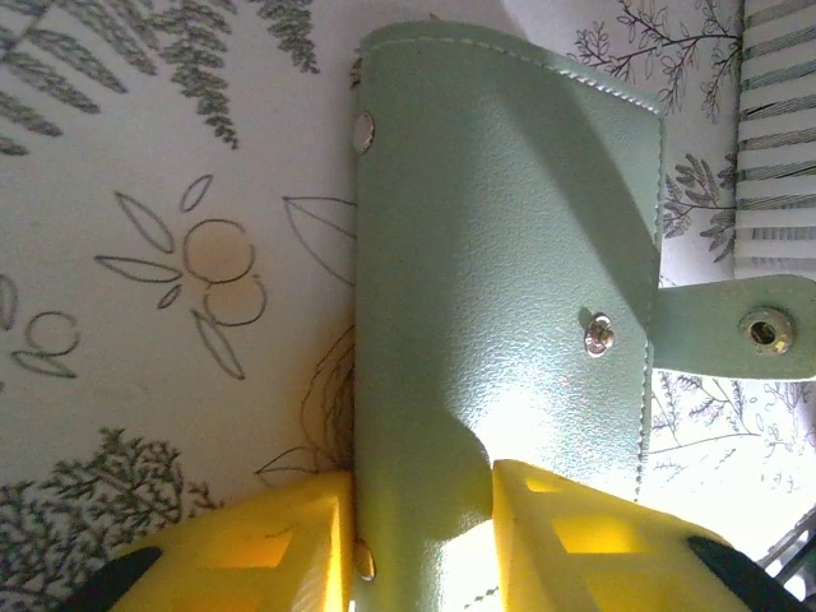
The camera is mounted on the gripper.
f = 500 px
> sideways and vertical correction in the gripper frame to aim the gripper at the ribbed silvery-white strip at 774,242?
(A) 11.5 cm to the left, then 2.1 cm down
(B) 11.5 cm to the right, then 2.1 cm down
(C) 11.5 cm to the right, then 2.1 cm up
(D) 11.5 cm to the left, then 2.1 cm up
C
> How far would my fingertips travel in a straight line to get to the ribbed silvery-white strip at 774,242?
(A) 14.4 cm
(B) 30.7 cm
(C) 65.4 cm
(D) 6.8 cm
A
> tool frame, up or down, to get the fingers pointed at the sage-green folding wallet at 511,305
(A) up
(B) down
A
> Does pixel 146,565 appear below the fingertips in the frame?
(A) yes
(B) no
A
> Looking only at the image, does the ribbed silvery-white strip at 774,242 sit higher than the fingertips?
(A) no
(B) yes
B
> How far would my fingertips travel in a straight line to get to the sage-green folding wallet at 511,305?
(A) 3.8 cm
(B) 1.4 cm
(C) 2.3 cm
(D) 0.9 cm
A
